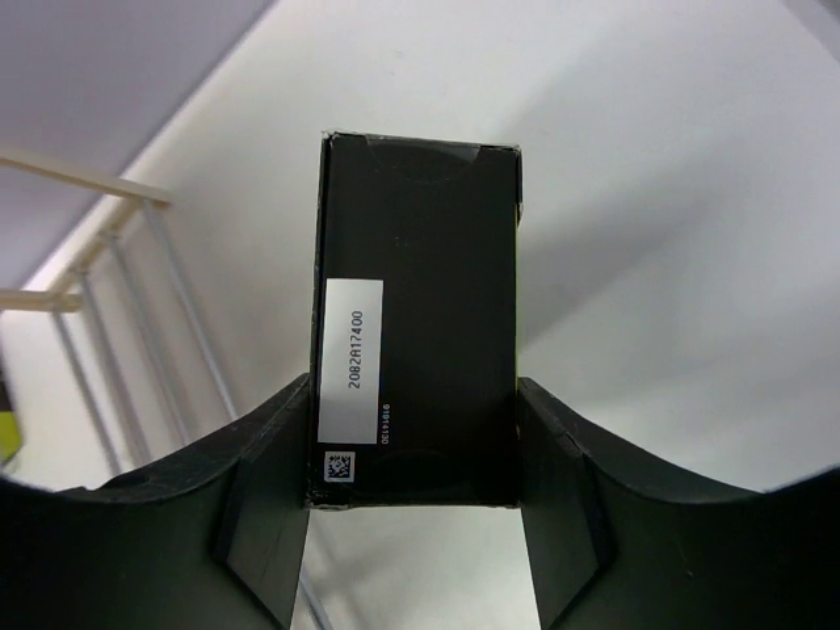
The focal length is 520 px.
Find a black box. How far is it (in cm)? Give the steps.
Location: (418, 215)
Edge pixels: (412, 503), (423, 140)
Span in the image = √((423 - 412)² + (503 - 140)²) = 363 px
True span ≈ 8.9 cm
Distance from the camera = focal length × true span / span in the image = 520 × 8.9 / 363 = 12.7 cm
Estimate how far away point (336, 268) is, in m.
0.13
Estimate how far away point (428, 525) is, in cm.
34.6
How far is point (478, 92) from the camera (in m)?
0.35
